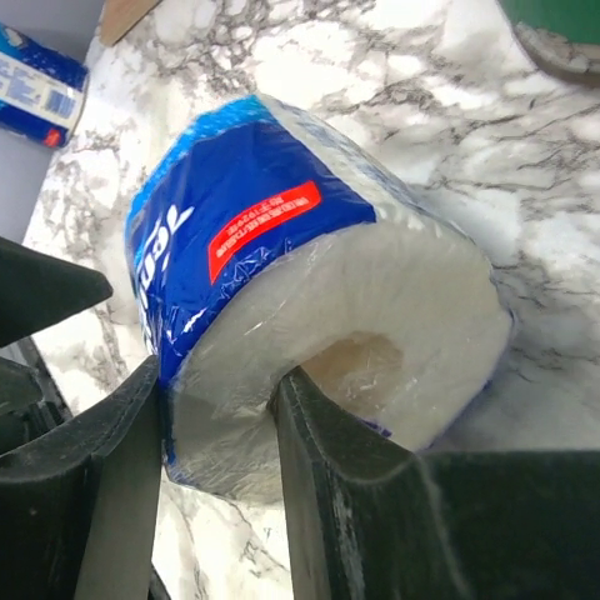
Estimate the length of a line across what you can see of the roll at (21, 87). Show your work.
True span ≈ 9.6 cm
Endpoints: (6, 128), (39, 44)
Apparent span = √((39 − 6)² + (128 − 44)²) = 90 px
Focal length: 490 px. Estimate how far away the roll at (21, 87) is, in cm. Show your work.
Depth = focal length × true span / apparent span = 490 × 9.6 / 90 = 52.3 cm
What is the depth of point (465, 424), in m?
0.184
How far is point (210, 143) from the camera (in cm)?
15.5
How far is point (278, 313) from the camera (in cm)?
11.3
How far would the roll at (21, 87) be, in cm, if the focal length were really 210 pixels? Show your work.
Depth = focal length × true span / apparent span = 210 × 9.6 / 90 = 22.4 cm
